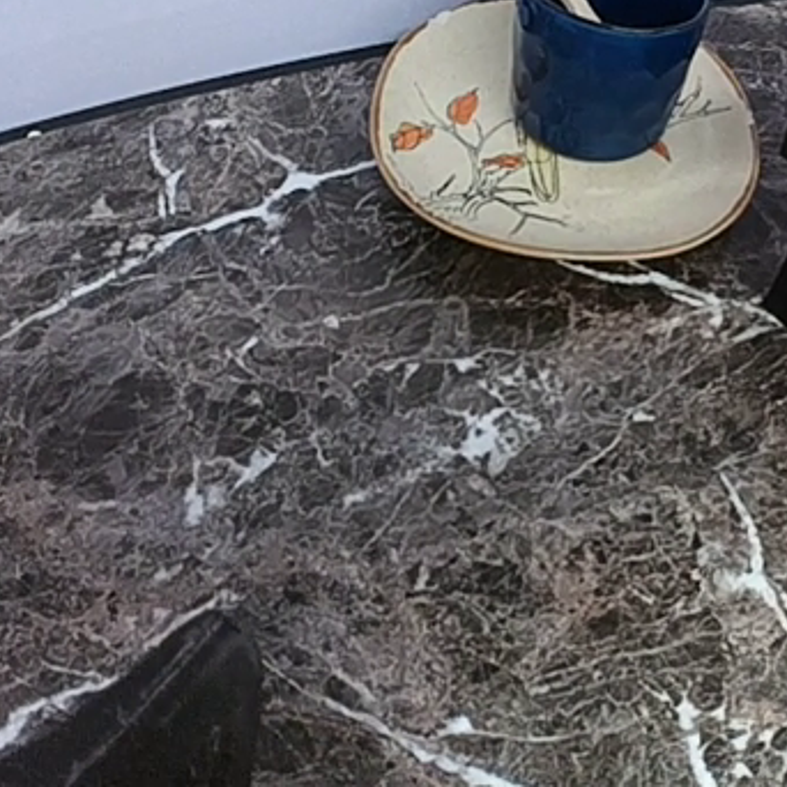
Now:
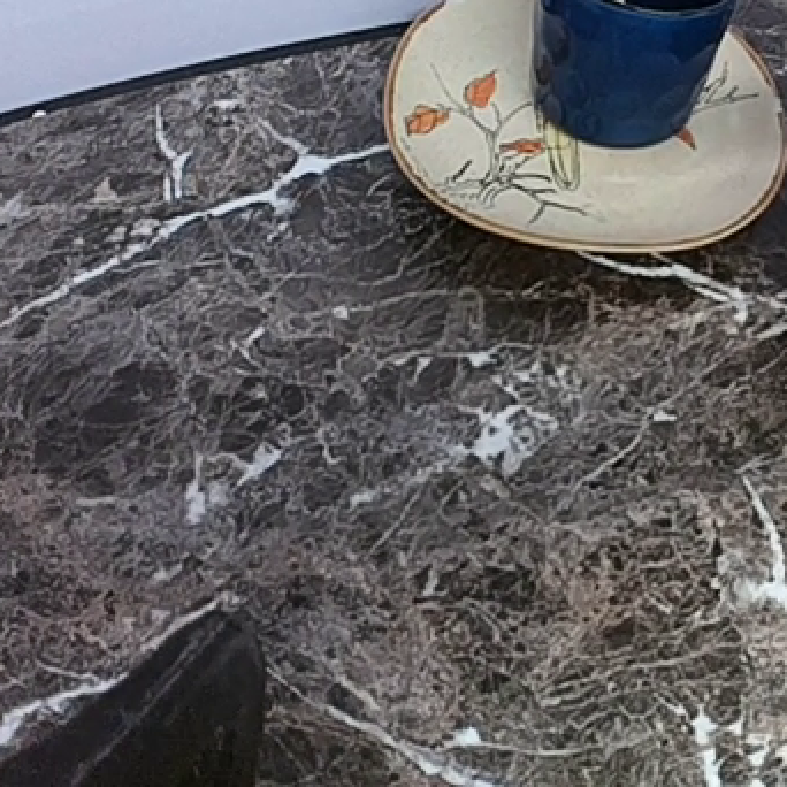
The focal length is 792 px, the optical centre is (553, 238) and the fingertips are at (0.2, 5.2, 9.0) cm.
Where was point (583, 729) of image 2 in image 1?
[571, 716]
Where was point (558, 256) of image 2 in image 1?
[539, 265]
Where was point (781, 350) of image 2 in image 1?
[755, 352]
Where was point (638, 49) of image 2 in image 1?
[613, 66]
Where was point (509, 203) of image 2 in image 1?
[492, 215]
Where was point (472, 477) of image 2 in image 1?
[460, 476]
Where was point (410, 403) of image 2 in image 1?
[399, 407]
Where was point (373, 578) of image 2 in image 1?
[367, 574]
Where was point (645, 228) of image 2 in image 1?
[622, 238]
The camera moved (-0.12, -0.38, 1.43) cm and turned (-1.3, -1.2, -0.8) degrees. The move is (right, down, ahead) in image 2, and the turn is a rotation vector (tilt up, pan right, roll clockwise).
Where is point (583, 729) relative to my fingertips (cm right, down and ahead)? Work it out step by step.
In image 1: (571, 716)
Lens distortion: too large to triangulate
Depth by eye: about 22.7 cm
Right of the camera: about 1.0 cm
Down from the camera: about 16.3 cm
From the fingertips = (right, down, depth) - fingertips = (1.0, 16.3, 22.7) - (0.2, 5.2, 9.0) = (0.8, 11.1, 13.7) cm
Between the fingers? no
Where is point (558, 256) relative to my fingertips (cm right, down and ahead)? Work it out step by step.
In image 1: (539, 265)
Lens distortion: small
Without the rotation = (539, 265) rotated by (1.3, 1.2, 0.8) degrees = (555, 247)
Disparity in y = 247 - 256 = -9 px, too small to triangulate
Depth by eye: about 34.6 cm
Right of the camera = (x - centre x) * depth / focal length = (558 - 553) * 34.6 / 792 = 0.2 cm
Down from the camera = (y - centre y) * depth / focal length = (256 - 238) * 34.6 / 792 = 0.8 cm
From the fingertips = (right, down, depth) - fingertips = (0.2, 0.8, 34.6) - (0.2, 5.2, 9.0) = (0.0, -4.4, 25.6) cm
Between the fingers? no
